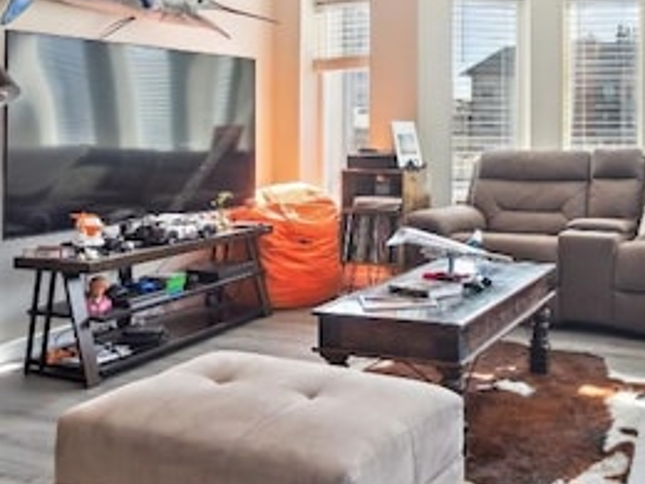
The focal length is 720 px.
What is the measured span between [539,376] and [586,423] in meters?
0.56

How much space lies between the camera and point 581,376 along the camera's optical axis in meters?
3.37

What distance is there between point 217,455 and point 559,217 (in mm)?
3477

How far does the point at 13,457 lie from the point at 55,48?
197 centimetres

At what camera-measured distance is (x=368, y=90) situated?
5.40 meters

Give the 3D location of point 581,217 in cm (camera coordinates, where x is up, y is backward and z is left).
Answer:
(16, -467, -177)

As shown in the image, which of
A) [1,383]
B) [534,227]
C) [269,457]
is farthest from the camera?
[534,227]

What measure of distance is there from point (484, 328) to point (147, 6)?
2.80 meters

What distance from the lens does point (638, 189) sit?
449 cm

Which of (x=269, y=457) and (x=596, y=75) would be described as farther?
(x=596, y=75)

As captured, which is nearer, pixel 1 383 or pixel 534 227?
pixel 1 383

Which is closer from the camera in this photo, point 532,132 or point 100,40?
point 100,40

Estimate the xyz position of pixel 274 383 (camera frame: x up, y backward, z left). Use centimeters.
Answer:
(-37, -211, 11)

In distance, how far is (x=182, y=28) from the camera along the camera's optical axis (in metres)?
4.88

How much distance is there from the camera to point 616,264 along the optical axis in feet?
12.9

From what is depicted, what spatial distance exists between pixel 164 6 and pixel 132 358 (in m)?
2.00

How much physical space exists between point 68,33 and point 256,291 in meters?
1.89

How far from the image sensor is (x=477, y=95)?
17.2 ft

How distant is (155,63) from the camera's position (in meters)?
4.37

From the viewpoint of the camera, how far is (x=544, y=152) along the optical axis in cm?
489

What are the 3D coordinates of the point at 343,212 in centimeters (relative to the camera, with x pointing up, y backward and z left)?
(22, -498, -17)

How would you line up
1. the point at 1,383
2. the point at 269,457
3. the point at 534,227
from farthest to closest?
the point at 534,227 > the point at 1,383 > the point at 269,457

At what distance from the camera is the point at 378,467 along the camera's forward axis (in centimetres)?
173
